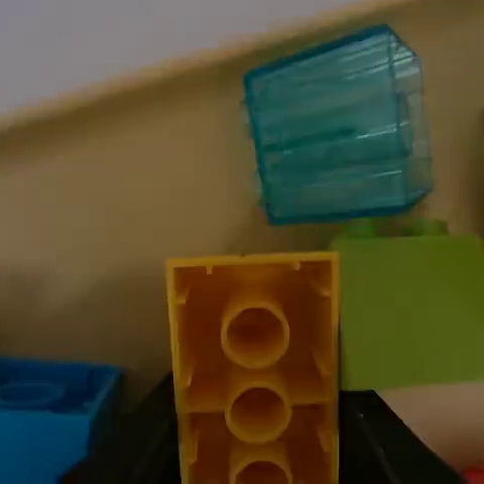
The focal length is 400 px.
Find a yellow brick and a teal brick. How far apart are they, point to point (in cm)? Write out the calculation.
Yellow brick: pixel (257, 368), depth: about 7.3 cm
Teal brick: pixel (336, 132), depth: about 8.0 cm
Gap across the image: about 4.9 cm
Depth gap = 8.0 - 7.3 = 0.7 cm
Distance = sqrt(gap across the image^2 + depth gap^2) = sqrt(4.9^2 + 0.7^2) = 4.9 cm
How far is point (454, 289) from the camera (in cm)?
7.9
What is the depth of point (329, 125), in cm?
8.0
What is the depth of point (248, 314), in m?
0.081
